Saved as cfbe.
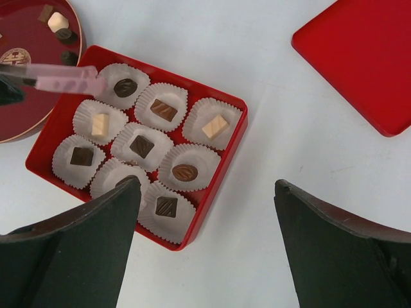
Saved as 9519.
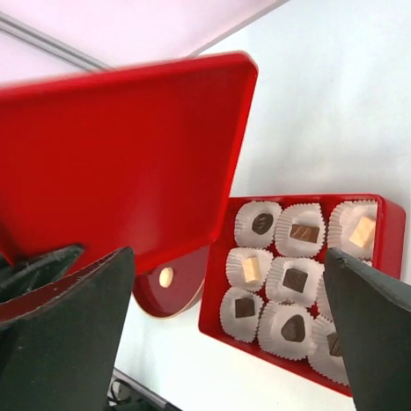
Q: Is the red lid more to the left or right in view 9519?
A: left
